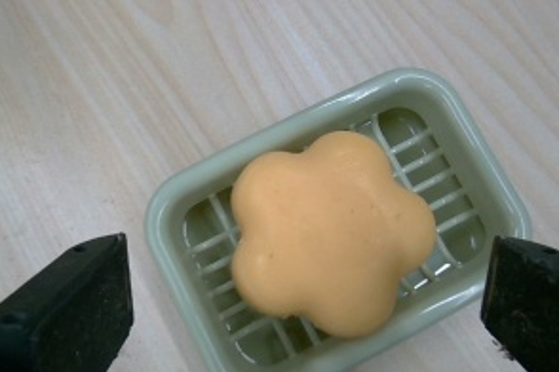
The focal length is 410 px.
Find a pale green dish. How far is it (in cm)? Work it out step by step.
Pixel: (183, 204)
Edge pixels: (182, 314), (492, 152)
Size in the image = √((492 - 182)² + (314 - 152)²) = 350 px
Actual size ≈ 12.3 cm
Distance = focal length · actual size / size in the image = 410 · 12.3 / 350 = 14.4 cm
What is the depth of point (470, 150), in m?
0.149
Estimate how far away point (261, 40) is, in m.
0.183
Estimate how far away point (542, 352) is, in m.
0.077
